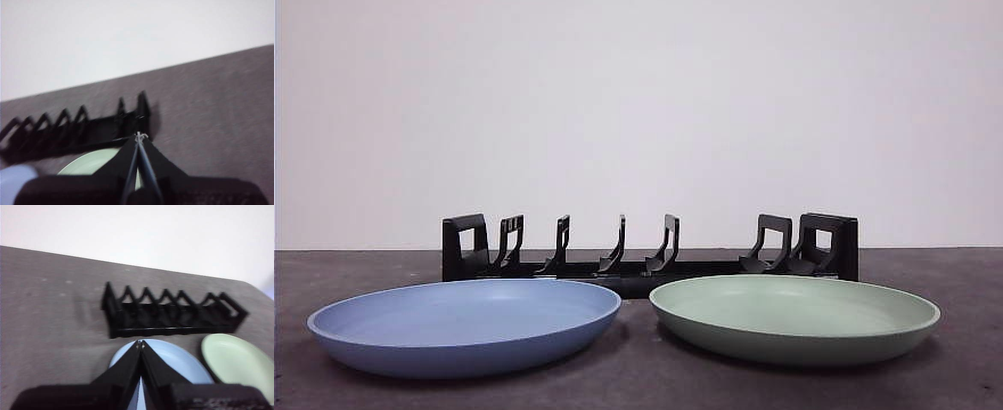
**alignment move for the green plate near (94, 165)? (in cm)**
Adjust 10.3cm left and 21.9cm down.

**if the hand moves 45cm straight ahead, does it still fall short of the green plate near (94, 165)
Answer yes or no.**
no

